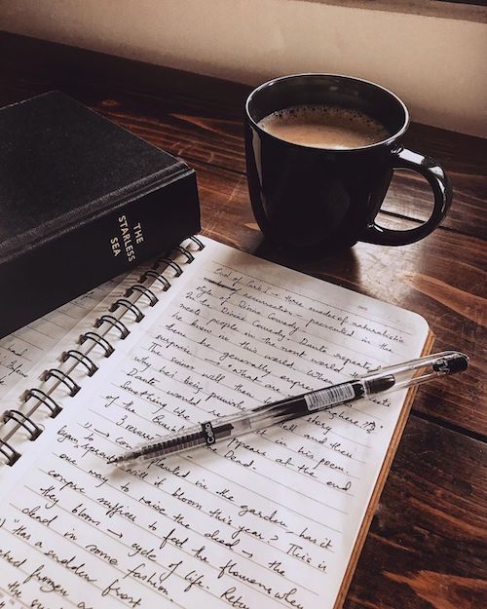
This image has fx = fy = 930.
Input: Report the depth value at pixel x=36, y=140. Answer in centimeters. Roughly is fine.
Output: Pixel x=36, y=140 sits about 51 cm away.
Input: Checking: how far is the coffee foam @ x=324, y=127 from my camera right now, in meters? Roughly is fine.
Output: Around 0.50 m.
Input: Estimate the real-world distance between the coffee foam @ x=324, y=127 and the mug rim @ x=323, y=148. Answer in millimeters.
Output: 56 mm or so.
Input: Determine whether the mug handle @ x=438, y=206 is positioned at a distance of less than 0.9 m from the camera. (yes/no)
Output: Yes
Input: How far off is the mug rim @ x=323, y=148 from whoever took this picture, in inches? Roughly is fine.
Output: It's roughly 18 in from the lens.
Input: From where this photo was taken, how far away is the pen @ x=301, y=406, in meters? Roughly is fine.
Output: Around 0.43 m.
